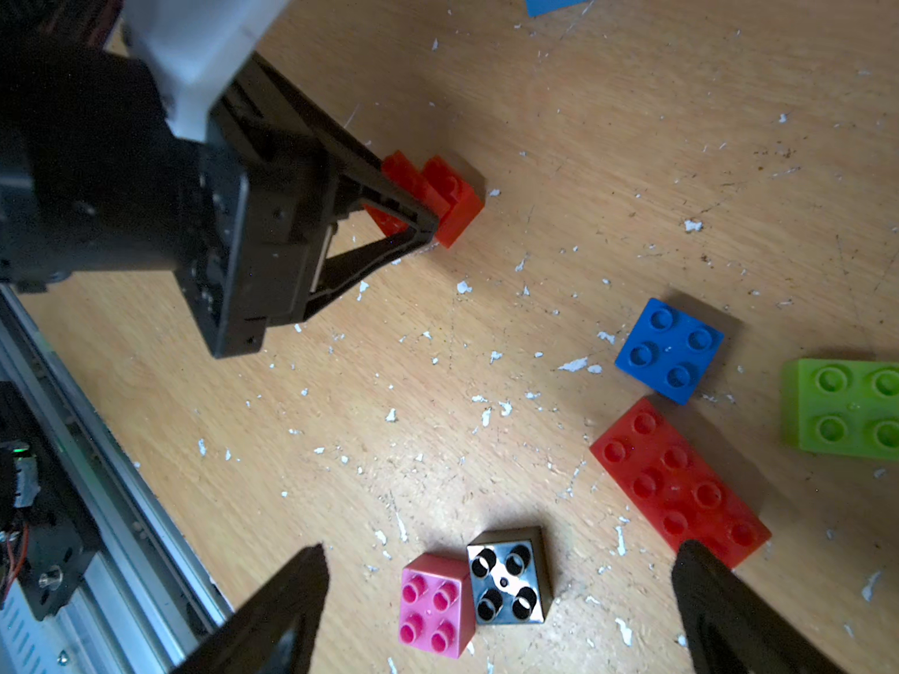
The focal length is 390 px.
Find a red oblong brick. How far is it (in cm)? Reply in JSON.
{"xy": [679, 480], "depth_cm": 15.2}
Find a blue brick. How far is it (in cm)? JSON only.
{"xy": [670, 348], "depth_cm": 15.9}
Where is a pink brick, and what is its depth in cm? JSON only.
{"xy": [437, 604], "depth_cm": 17.5}
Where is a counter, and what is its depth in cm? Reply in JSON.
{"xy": [588, 150], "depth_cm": 20.3}
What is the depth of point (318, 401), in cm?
24.0
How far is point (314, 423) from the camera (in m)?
0.24
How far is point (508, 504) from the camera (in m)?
0.19
